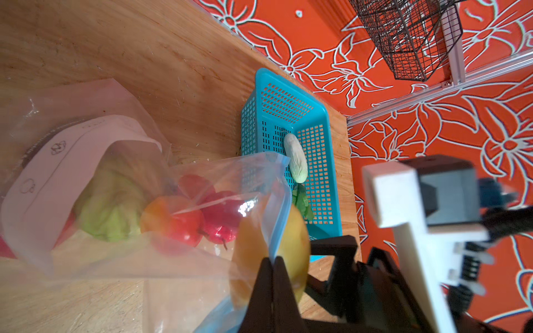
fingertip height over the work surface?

26.9 cm

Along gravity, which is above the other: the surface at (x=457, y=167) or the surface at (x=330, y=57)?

The surface at (x=457, y=167)

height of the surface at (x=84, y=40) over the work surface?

0.0 cm

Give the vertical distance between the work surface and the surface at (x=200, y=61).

0.0 cm

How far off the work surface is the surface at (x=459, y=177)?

34.2 cm

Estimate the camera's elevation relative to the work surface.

34.5 cm

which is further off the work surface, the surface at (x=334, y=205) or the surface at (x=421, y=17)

The surface at (x=421, y=17)

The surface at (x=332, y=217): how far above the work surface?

9.1 cm

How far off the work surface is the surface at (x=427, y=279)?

32.2 cm

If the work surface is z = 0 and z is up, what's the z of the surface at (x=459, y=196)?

34.0 cm

